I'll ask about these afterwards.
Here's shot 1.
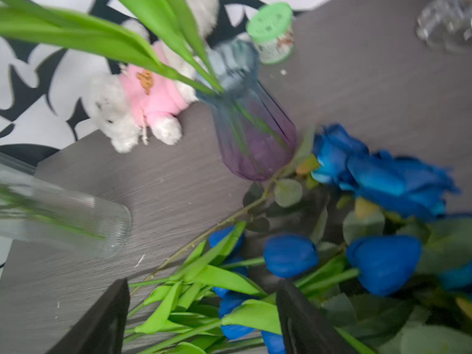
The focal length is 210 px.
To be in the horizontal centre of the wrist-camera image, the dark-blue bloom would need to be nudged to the left.
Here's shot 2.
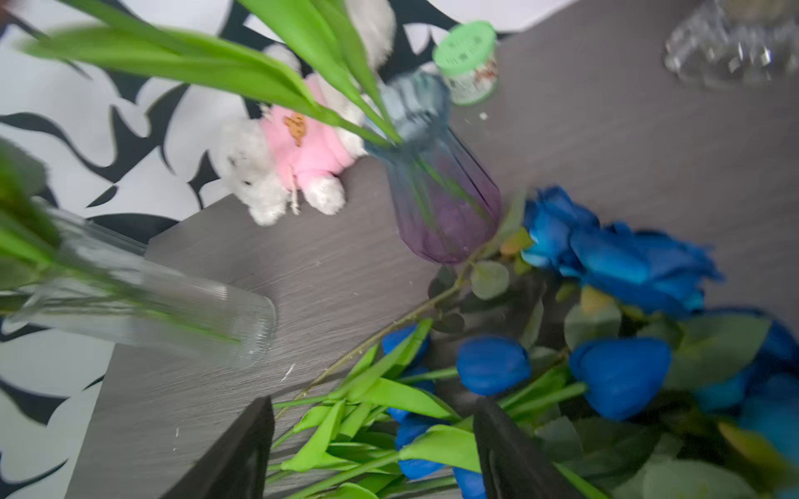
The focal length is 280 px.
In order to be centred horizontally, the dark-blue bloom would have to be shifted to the left.
